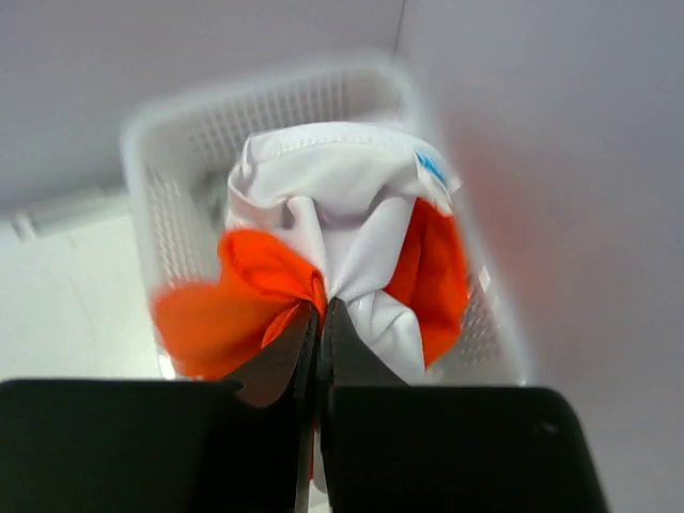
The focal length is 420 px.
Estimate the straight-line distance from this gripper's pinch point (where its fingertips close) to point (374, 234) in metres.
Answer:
0.033

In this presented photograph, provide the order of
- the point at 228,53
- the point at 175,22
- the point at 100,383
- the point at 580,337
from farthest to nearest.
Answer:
the point at 228,53 → the point at 175,22 → the point at 580,337 → the point at 100,383

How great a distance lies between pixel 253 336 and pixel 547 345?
241 mm

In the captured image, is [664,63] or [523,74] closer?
[664,63]

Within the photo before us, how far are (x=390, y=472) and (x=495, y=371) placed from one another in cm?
34.0

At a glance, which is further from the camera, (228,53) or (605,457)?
(228,53)

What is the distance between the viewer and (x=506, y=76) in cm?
25.7

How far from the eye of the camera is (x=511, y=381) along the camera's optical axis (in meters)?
0.323

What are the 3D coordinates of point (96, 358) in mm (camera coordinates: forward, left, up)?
(418, 248, -96)

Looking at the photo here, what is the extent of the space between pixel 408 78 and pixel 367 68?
41mm

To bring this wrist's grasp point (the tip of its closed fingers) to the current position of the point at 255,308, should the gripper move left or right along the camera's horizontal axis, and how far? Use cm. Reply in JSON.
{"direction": "left", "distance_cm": 2.3}

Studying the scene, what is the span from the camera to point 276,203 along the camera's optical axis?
163mm

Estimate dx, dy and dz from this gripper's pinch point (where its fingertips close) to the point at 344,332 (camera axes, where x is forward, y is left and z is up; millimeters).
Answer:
(-41, -7, -2)

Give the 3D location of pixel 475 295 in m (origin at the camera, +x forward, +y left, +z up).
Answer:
(0.346, -0.110, -0.027)

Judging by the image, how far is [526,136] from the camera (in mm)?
256

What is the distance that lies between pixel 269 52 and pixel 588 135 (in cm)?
27.1

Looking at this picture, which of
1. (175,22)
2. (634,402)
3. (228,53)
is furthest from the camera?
(228,53)

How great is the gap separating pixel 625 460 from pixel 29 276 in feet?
1.805

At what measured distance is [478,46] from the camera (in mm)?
276

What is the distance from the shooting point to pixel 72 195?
46.1 centimetres

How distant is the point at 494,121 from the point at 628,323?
0.500ft

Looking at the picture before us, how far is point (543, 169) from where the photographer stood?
0.820ft

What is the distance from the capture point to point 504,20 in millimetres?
241

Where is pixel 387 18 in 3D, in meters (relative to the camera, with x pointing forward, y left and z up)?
(0.369, -0.040, 0.217)

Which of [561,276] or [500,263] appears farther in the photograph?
[500,263]

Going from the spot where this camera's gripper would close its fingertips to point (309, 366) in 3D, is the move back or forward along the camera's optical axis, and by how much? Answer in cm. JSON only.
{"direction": "back", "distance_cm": 6.1}

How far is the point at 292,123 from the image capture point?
0.422m
